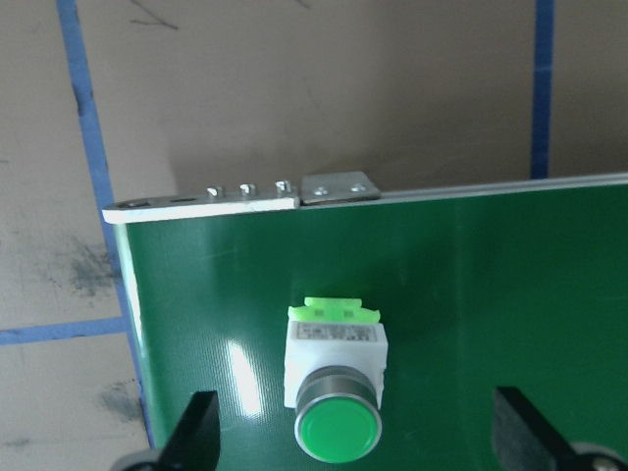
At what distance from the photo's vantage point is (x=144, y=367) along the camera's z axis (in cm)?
20.7

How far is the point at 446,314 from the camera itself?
202 mm

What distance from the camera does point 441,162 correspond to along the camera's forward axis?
0.251m

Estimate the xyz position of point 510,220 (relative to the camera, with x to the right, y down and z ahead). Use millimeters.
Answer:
(81, -5, 191)

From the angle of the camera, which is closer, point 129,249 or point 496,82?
point 129,249

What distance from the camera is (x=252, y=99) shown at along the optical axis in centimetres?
24.1

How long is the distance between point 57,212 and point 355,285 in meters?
0.176

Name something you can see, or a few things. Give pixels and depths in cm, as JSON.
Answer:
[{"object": "button", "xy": [335, 374], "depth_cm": 17.8}]

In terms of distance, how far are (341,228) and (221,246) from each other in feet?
0.168

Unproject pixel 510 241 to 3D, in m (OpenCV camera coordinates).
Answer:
(0.082, 0.004, 0.194)

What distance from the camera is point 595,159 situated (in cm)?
25.2

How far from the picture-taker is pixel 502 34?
235mm

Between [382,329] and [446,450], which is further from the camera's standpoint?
[446,450]

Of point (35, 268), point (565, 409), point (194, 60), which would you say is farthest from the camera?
point (35, 268)

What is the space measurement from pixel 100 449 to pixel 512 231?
0.285 meters

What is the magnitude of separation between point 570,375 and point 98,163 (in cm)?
26.2

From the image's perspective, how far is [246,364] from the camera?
206 millimetres

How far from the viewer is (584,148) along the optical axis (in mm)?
251
